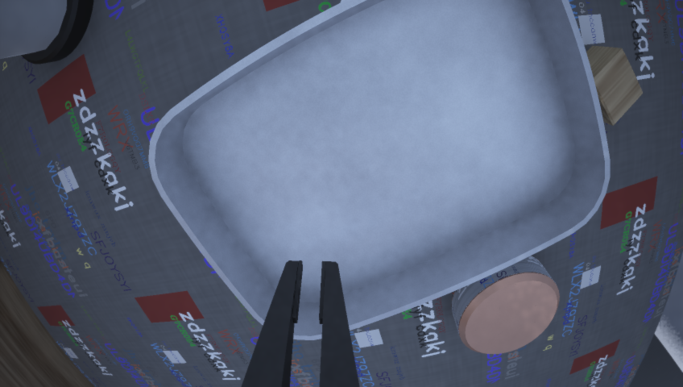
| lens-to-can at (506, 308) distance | 21.9 cm |
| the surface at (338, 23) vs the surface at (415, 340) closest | the surface at (338, 23) |
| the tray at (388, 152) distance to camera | 21.0 cm |
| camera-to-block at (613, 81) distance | 15.2 cm |
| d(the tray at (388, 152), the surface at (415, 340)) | 17.4 cm |
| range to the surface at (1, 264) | 29.2 cm |
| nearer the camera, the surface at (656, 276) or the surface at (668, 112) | the surface at (668, 112) |
